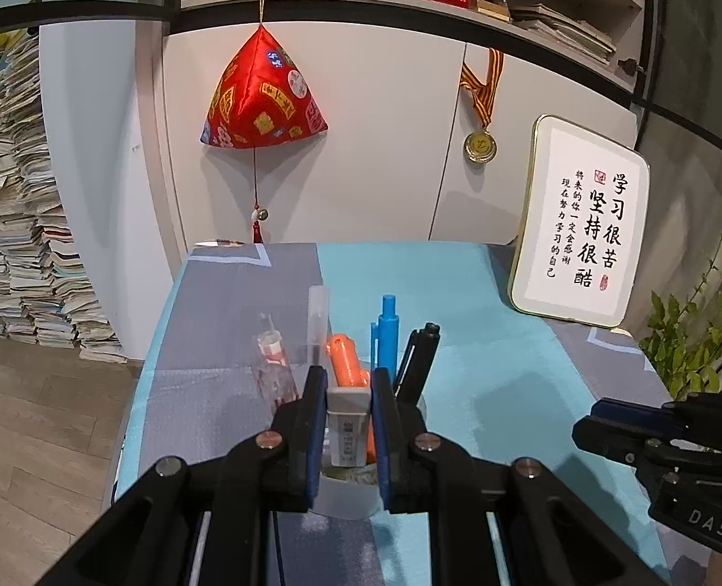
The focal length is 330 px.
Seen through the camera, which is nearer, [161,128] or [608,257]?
[608,257]

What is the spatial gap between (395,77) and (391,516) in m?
0.587

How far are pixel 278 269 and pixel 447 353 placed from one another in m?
0.211

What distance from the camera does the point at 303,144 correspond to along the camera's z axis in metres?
0.527

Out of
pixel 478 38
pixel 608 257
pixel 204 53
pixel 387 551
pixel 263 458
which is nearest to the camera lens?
pixel 263 458

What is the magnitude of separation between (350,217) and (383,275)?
282 millimetres

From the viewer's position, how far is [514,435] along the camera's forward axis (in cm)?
23.9

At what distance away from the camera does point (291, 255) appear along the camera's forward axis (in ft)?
1.322

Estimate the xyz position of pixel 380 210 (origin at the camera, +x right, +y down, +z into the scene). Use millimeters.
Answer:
(38, -162, 633)

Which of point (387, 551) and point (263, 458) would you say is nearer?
point (263, 458)

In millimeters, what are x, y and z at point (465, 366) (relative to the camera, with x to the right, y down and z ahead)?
(99, 69, 294)

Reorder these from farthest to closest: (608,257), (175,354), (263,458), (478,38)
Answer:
(478,38), (608,257), (175,354), (263,458)

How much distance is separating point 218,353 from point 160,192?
412 mm

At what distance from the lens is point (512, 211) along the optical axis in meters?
0.670

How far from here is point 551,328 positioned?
1.129 feet

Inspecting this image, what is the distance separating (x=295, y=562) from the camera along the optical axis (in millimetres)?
152

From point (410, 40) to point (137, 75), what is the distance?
44.7cm

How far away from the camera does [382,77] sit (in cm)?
46.5

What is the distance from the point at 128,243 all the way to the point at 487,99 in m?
0.729

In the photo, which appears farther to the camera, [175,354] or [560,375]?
[560,375]

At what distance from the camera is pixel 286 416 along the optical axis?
3.64 inches

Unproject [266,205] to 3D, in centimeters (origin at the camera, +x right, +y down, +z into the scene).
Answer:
(-17.8, -16.7, 59.3)

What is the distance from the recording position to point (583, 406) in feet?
0.857
